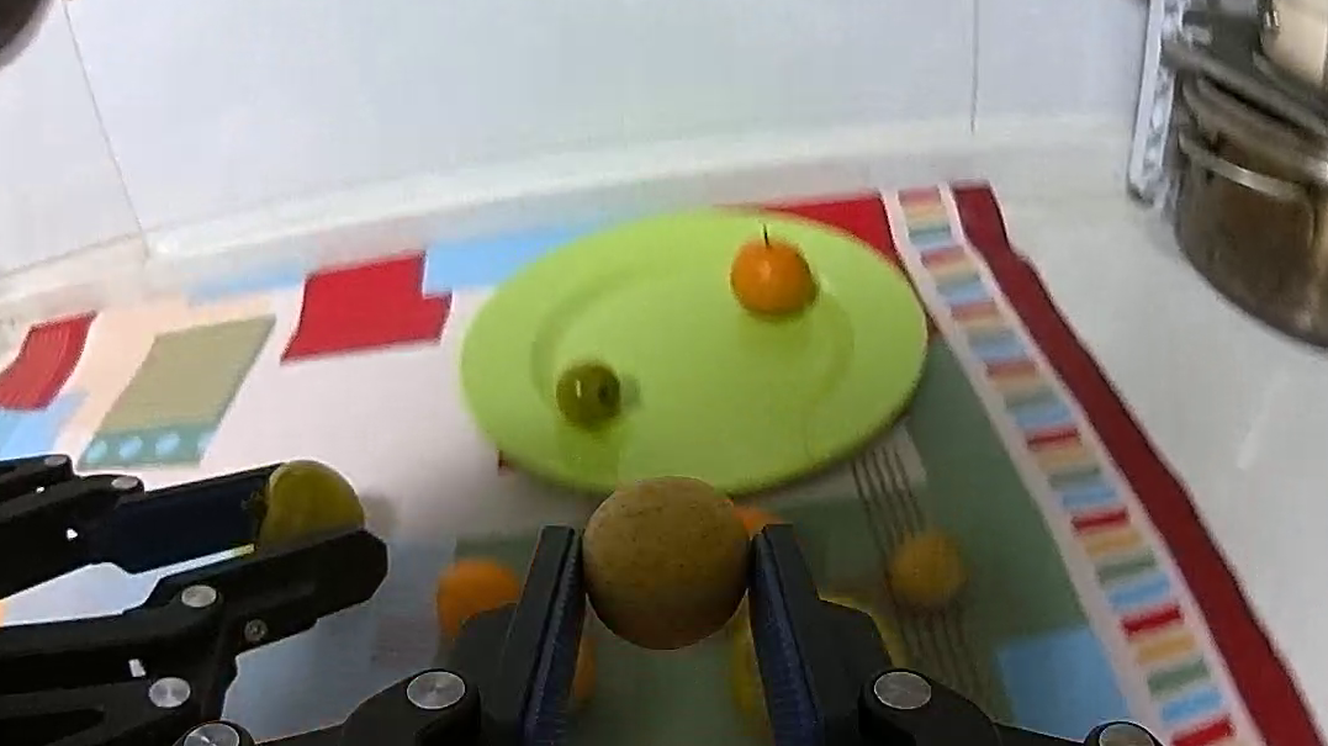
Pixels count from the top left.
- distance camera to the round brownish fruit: 10.9 cm
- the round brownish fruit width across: 2.5 cm
